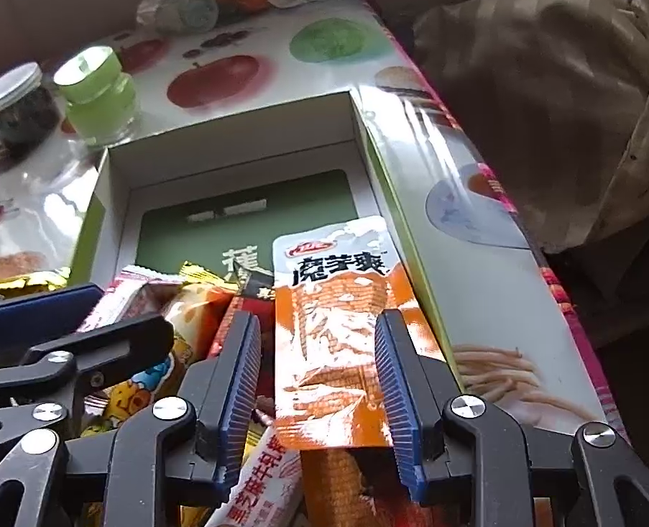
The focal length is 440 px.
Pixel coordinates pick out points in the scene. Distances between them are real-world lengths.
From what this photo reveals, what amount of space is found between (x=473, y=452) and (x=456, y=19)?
56.8 cm

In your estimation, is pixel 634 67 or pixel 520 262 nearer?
pixel 520 262

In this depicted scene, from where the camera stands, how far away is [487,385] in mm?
155

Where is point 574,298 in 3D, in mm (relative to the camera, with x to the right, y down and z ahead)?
(330, 55, 519)

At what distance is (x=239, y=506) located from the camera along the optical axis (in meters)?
0.12

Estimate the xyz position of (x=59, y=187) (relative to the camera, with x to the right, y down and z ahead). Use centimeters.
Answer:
(-19.5, -5.1, 28.0)

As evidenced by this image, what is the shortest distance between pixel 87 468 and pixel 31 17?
0.65m

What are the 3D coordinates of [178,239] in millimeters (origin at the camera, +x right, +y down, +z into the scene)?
(-77, -11, 224)

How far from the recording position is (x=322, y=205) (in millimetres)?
224

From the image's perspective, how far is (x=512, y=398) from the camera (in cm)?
15.0

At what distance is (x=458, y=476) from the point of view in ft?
0.23

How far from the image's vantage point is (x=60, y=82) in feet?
0.86

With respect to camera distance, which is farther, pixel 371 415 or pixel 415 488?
pixel 371 415

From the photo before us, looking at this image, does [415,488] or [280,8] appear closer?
[415,488]

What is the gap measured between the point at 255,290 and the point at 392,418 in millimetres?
92

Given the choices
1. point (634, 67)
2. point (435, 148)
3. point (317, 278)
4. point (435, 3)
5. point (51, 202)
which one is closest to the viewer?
point (317, 278)

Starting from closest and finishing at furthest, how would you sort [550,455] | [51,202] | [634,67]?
[550,455]
[51,202]
[634,67]

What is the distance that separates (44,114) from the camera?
325mm

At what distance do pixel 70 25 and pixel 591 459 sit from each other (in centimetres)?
67.8

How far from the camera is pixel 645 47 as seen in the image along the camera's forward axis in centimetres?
34.7

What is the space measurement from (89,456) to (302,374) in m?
0.07

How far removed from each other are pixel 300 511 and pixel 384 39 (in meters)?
0.35

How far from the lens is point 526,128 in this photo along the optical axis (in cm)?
46.4
